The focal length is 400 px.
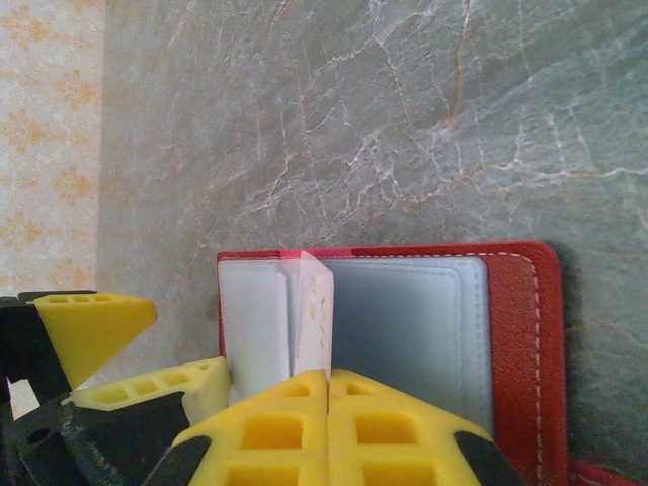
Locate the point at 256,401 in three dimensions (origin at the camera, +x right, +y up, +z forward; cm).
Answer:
(-1.4, -3.1, 7.5)

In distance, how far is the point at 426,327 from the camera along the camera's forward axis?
3.47 inches

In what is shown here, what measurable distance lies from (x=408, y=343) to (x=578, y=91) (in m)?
0.062

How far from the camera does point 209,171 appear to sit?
0.227m

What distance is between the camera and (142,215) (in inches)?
14.10

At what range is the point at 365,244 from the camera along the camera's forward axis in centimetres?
12.1

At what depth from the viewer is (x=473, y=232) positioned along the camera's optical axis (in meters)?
0.092

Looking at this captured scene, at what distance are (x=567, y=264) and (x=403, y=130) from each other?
0.055 metres

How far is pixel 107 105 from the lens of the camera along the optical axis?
0.537m

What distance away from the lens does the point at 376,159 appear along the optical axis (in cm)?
11.8

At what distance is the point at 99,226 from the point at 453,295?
1.986ft

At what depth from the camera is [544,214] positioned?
0.260 ft

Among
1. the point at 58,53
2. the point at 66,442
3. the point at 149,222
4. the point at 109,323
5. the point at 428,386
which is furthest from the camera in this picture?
the point at 58,53

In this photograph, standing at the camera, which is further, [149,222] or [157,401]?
[149,222]

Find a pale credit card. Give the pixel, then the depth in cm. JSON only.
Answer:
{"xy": [312, 310], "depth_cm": 10.5}

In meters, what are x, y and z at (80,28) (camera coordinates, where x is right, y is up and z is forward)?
(-0.367, 0.313, 0.581)

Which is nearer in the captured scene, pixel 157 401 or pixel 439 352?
pixel 439 352

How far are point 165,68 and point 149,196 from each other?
10.6 cm

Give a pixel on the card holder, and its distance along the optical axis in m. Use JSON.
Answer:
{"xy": [516, 335], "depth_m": 0.075}
